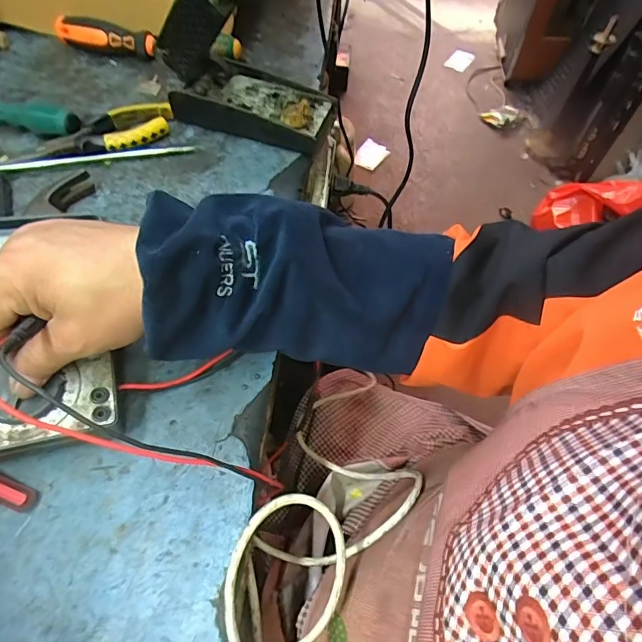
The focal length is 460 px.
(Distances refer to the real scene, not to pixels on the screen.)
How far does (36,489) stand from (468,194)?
1526 mm

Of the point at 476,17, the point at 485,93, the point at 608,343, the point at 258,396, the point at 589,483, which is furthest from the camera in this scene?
the point at 476,17

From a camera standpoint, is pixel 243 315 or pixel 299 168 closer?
pixel 243 315

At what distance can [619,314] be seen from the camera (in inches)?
8.84

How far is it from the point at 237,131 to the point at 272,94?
63 mm

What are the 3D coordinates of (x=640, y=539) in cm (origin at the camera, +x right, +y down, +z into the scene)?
(9.7, 6.6, 13.7)

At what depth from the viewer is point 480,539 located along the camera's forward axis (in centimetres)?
19.0

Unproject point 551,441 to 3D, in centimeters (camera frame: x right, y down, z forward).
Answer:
(11.5, 6.0, 22.7)

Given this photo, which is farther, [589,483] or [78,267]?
[78,267]

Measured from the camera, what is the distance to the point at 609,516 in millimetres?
156

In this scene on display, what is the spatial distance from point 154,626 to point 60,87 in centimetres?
53.9

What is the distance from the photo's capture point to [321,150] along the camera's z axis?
0.501m

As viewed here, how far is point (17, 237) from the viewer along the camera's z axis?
0.841 feet

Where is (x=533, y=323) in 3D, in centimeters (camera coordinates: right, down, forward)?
(13.6, 0.1, 29.2)

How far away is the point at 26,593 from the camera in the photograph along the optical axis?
283 mm

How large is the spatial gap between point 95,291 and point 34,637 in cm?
21.1

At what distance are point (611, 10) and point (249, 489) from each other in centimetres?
185.8

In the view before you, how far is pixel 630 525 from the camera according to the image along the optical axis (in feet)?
0.472

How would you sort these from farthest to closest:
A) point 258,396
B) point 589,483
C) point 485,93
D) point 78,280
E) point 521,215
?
point 485,93
point 521,215
point 258,396
point 78,280
point 589,483

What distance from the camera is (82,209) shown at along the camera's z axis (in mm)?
431

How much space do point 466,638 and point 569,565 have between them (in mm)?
61

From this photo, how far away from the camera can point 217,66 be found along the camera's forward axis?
48.2 centimetres

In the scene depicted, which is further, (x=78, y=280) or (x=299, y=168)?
(x=299, y=168)
